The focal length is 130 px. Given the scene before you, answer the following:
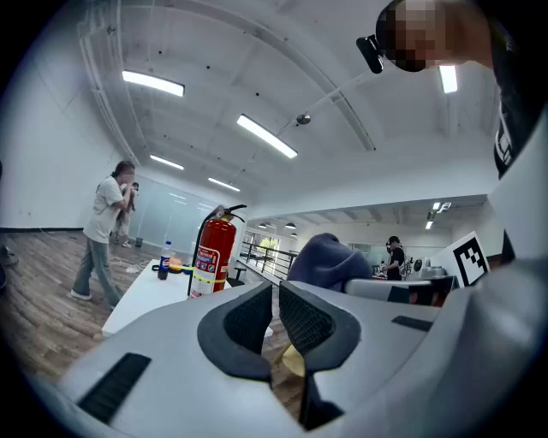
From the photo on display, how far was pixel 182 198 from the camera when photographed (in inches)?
178.56

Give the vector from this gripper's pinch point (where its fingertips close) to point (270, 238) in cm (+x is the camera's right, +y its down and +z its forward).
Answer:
(-20.5, 81.1, 549.5)

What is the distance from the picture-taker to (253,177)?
205.65 inches

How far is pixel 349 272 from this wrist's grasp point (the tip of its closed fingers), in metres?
0.092

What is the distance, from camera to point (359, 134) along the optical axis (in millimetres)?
2012

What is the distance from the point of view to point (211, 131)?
9.994 feet

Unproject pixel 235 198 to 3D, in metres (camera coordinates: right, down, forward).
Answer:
(-1.847, -0.943, 5.975)

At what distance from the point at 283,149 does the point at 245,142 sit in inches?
71.25

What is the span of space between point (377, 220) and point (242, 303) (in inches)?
211.55

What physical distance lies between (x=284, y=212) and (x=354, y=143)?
277.7 centimetres

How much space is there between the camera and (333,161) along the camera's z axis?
302.8 cm

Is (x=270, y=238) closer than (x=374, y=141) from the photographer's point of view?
No

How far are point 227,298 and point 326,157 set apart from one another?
153.35 inches

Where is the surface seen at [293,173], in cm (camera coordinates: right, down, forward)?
(62.7, -153.5, 419.4)

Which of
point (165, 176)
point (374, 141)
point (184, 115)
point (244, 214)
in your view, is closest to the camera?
point (374, 141)

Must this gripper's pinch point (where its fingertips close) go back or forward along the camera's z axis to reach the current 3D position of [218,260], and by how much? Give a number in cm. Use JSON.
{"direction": "forward", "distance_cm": 31.8}

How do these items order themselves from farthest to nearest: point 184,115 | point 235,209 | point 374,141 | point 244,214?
point 244,214, point 184,115, point 374,141, point 235,209

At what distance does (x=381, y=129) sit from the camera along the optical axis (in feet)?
5.752

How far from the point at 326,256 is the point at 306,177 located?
12.600 feet

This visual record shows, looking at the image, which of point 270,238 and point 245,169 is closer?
point 245,169

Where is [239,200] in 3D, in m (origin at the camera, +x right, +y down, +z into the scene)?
(-1.710, -0.874, 6.094)

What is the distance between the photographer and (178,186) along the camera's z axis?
14.650 ft

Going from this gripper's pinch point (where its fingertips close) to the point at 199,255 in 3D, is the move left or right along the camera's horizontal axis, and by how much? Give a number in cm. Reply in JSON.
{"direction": "left", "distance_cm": 28.5}

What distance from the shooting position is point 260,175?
5.003 m

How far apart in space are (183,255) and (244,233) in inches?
108.74

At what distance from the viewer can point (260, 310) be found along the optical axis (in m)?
0.085
